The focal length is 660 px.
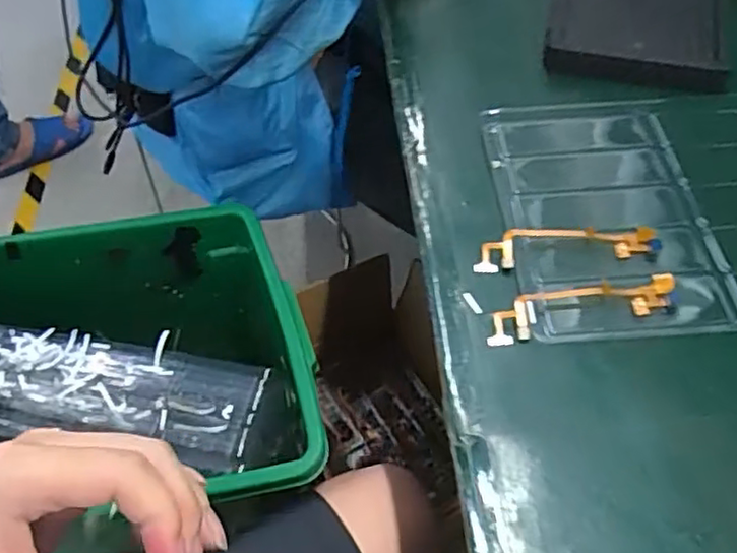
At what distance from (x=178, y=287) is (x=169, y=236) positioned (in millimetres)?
79

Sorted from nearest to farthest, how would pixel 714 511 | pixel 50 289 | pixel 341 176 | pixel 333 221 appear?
pixel 714 511, pixel 50 289, pixel 341 176, pixel 333 221

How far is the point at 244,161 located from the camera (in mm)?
913

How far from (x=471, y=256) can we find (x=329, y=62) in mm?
564

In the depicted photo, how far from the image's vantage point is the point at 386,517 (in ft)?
1.710

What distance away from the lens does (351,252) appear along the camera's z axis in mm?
1435

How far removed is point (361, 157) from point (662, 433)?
64.9 centimetres

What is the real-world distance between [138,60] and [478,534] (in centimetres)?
65.6

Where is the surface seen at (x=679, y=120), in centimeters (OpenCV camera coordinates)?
(25.8, -13.0, 55.1)

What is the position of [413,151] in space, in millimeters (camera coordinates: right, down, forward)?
(36, -100, 535)

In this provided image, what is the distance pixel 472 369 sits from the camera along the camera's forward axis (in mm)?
412

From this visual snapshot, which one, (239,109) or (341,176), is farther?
(341,176)

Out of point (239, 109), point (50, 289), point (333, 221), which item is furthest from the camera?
point (333, 221)

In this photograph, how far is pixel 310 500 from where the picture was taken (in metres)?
0.543

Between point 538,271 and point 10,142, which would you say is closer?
point 538,271

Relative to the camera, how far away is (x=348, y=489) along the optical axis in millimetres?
541

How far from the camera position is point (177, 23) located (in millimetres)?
613

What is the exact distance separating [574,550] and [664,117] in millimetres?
371

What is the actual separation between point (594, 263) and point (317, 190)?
0.561m

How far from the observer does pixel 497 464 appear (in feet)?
1.234

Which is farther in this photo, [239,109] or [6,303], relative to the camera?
[239,109]

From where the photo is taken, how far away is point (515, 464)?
37.6 centimetres

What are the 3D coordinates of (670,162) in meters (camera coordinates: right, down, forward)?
(0.238, -0.090, 0.524)
